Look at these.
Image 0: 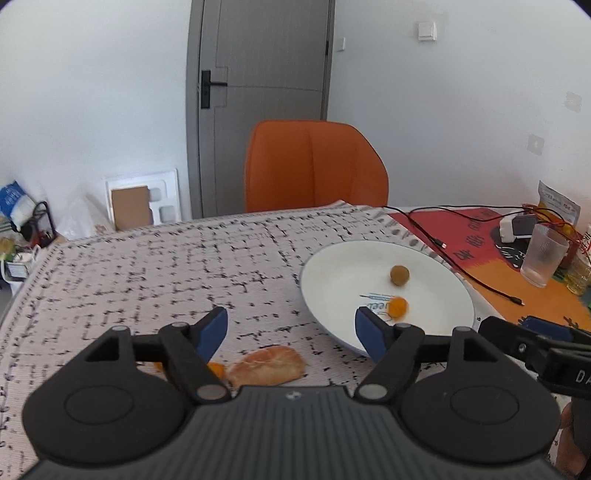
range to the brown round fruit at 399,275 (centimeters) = 33.4
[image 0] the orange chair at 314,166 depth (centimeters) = 81.9
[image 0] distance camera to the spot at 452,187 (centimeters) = 89.2
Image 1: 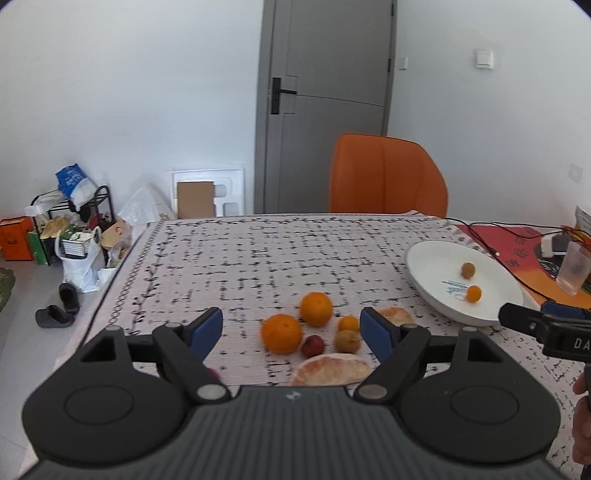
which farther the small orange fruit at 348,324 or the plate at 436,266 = plate
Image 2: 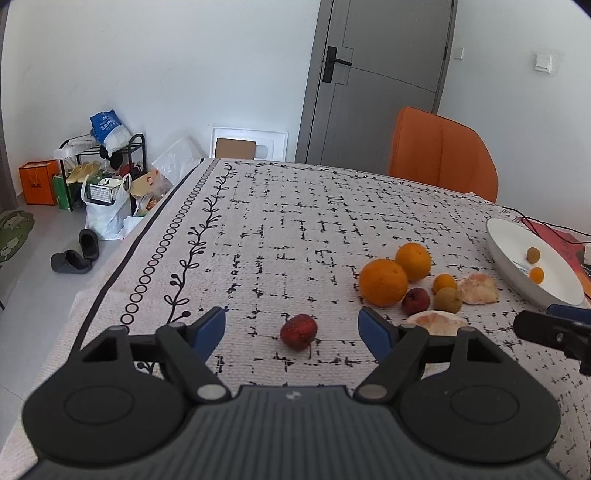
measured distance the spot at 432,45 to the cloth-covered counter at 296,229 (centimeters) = 181.9
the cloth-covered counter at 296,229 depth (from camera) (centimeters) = 30.4
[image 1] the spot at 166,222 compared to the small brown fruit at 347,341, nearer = small brown fruit at 347,341
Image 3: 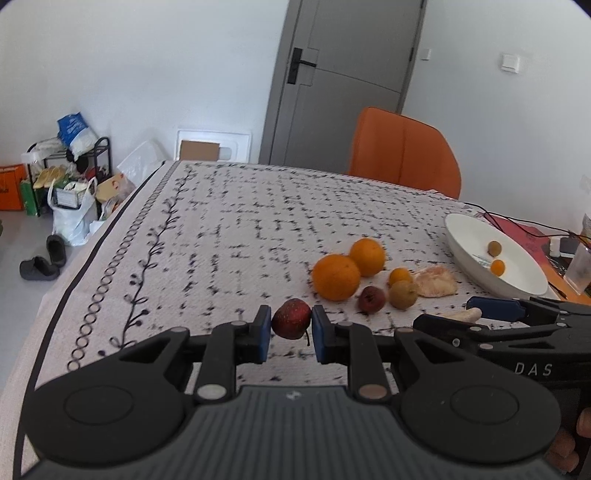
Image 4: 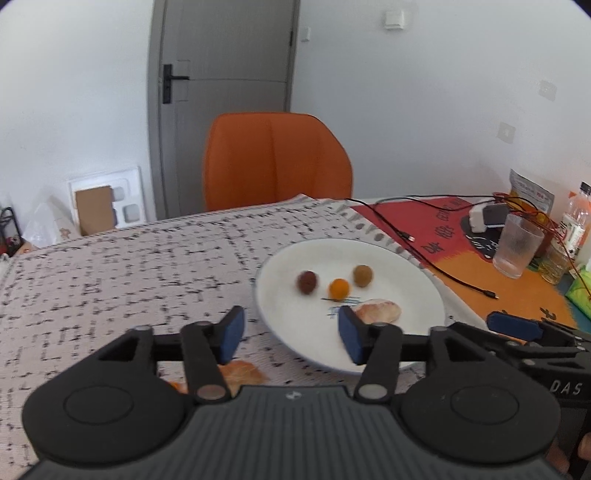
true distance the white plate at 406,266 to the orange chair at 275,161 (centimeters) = 57.5
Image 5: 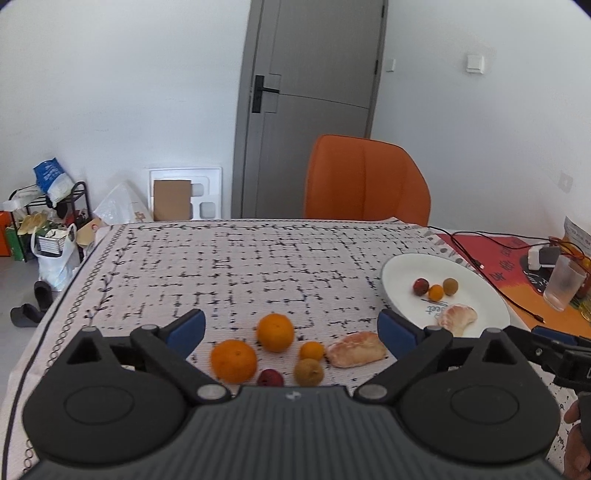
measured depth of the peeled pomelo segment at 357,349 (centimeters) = 26.3
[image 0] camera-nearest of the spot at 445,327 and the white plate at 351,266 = spot at 445,327
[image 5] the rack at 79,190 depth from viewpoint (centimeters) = 133.6
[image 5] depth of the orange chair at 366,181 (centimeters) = 86.5
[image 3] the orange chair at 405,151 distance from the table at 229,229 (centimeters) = 76.4
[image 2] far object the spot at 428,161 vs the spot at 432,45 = spot at 432,45
